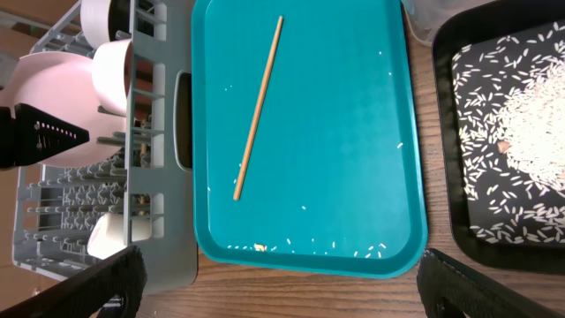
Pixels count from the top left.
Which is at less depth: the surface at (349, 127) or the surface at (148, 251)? surface at (349, 127)
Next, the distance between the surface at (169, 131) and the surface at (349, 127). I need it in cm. 25.5
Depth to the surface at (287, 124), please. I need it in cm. 34.3
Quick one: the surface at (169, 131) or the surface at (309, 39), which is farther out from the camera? surface at (169, 131)
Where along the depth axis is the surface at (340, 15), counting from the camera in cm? 31.6
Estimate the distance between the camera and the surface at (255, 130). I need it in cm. 37.0
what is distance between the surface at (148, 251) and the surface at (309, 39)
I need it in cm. 33.0
